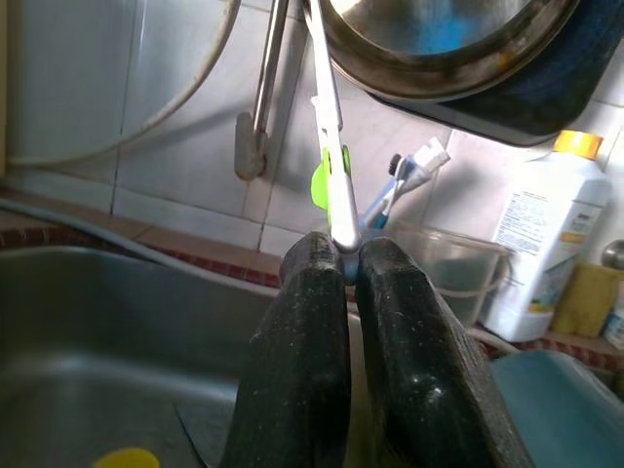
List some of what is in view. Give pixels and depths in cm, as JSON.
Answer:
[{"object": "toothbrush", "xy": [331, 146], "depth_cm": 12.2}]

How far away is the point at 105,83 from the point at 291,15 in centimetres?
22.3

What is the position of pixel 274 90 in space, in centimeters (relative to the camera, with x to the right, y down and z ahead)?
(-4.3, -15.9, 44.3)

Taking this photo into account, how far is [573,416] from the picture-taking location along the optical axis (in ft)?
0.622

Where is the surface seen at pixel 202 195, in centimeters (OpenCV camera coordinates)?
(-13.4, -4.3, 47.8)

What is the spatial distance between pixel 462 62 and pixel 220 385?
41.9 cm

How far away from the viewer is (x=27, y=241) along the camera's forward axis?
0.381 meters

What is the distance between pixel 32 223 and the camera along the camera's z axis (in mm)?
402

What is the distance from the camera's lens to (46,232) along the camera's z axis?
1.306 ft

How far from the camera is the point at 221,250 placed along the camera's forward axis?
0.466m

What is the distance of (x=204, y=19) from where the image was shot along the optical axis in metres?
0.431

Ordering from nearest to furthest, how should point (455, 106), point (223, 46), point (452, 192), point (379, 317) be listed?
point (379, 317)
point (223, 46)
point (455, 106)
point (452, 192)

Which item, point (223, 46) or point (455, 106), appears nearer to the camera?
point (223, 46)

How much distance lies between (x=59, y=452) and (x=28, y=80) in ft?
1.282

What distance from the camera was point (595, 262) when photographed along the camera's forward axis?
496 millimetres

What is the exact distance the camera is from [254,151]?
399 mm

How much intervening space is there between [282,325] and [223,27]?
0.347 meters

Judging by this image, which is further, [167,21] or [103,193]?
[103,193]
